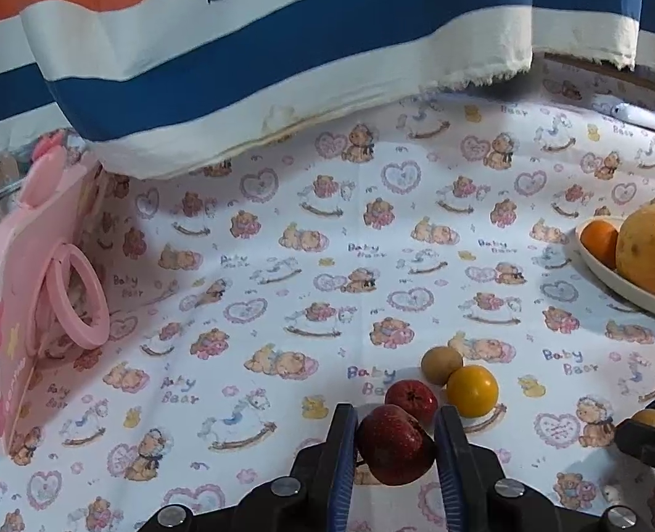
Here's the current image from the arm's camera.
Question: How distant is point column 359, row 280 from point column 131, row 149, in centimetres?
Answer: Best guess: 22.1 cm.

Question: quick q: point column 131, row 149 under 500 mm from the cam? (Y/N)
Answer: Y

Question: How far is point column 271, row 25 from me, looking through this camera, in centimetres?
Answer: Roughly 25.4 cm from the viewpoint.

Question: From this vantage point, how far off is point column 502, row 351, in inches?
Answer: 8.9 in, roughly.

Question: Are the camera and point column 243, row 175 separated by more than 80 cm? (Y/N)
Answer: N

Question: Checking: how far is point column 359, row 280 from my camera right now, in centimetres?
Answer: That's 31.9 cm.

